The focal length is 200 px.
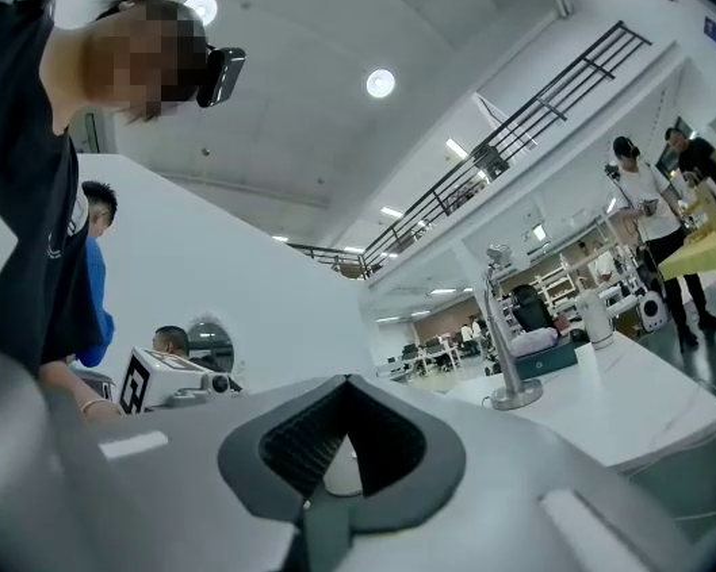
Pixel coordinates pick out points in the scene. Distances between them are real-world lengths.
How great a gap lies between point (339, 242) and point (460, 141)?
17.135 ft

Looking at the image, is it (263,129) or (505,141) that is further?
(263,129)

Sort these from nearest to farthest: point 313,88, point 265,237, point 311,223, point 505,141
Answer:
point 265,237 < point 505,141 < point 313,88 < point 311,223

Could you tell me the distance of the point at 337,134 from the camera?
428.6 centimetres

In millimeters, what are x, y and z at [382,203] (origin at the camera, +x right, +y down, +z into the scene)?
(804, -2688, 6326)

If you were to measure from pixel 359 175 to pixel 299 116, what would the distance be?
83.75 inches

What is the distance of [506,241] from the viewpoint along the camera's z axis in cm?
391.4

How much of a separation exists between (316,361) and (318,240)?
5.930 metres

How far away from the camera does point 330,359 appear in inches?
82.80

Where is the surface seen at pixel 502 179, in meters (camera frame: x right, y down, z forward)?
(2.193, -1.579, 2.479)

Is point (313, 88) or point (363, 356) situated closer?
point (363, 356)

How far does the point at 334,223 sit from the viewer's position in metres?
6.460

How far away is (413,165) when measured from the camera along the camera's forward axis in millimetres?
5188

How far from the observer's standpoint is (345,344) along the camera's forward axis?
2295 mm

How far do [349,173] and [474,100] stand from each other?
12.355 ft

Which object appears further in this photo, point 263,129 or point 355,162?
point 355,162

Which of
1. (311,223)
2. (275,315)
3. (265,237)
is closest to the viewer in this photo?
(275,315)

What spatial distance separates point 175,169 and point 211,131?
1606mm

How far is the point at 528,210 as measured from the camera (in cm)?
291.8

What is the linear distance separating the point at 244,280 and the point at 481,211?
136.04 inches

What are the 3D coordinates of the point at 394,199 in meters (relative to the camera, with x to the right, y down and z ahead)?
(1.208, -2.829, 6.298)

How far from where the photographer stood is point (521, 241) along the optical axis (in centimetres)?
373.6

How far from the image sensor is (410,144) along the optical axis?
3.985m
